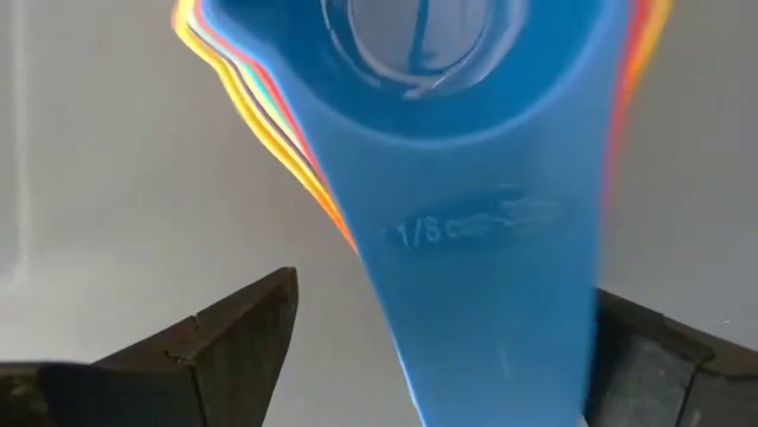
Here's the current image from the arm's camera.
Measured left/right from the fingertips, the blue handle located at (x=569, y=344) sits 0.03 m right.
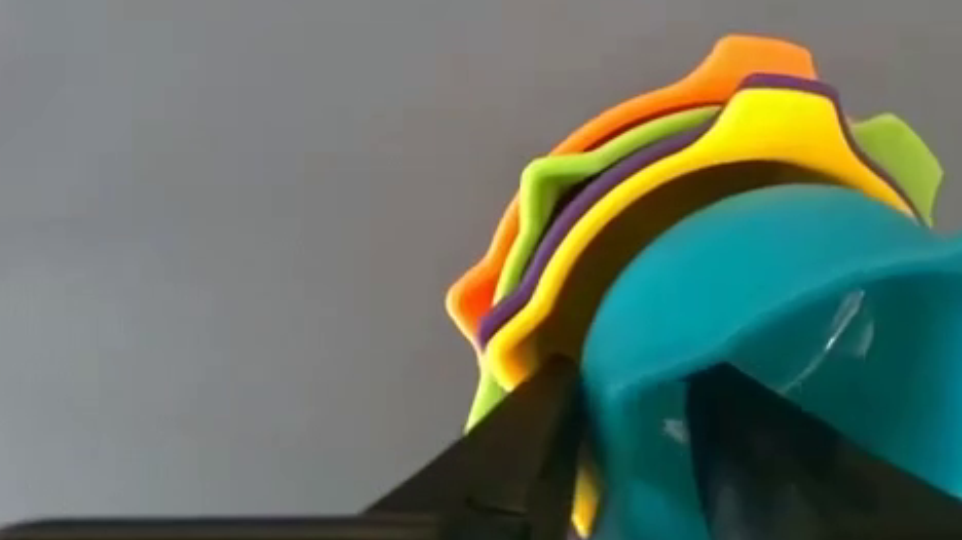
Measured left/right from the fingertips, the teal cup located at (x=876, y=341) sits 0.04 m right.
